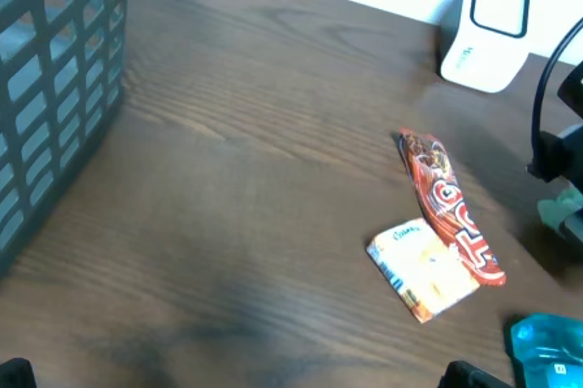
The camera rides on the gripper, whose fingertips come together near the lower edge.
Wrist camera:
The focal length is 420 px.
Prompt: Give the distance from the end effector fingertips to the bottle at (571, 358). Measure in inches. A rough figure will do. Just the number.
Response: 13

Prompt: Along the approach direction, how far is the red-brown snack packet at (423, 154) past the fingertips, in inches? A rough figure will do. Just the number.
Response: 13

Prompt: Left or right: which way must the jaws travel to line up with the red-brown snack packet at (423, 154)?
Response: right

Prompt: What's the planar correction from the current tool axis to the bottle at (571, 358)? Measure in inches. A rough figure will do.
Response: right 10, then down 6

